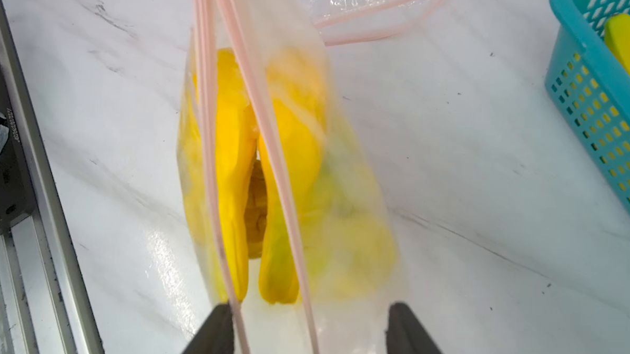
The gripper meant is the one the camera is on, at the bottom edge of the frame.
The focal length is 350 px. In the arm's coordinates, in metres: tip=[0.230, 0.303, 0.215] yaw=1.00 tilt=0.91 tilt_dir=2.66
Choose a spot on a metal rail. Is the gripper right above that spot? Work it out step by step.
Metal rail: pixel (38, 144)
Spot straight below the gripper: (340, 315)
Offset right in the picture: about -0.313 m
Offset up in the picture: about 0.146 m
Picture right, in the arm's axes = (cos(yaw), sin(yaw)) = (cos(1.00), sin(1.00)) = (0.540, 0.841)
Picture up, in the arm's axes = (-sin(yaw), cos(yaw)) = (-0.841, 0.540)
Move = offset right * picture right + offset up * picture up = -0.313 * (0.540, 0.841) + 0.146 * (-0.841, 0.540) = (-0.292, -0.184) m
New position = tip + move = (0.230, 0.303) + (-0.292, -0.184) = (-0.062, 0.119) m
Distance to move = sqrt((-0.292)^2 + (-0.184)^2) = 0.345 m
Lined up (within 0.02 m)? 0.345 >= 0.02, so no
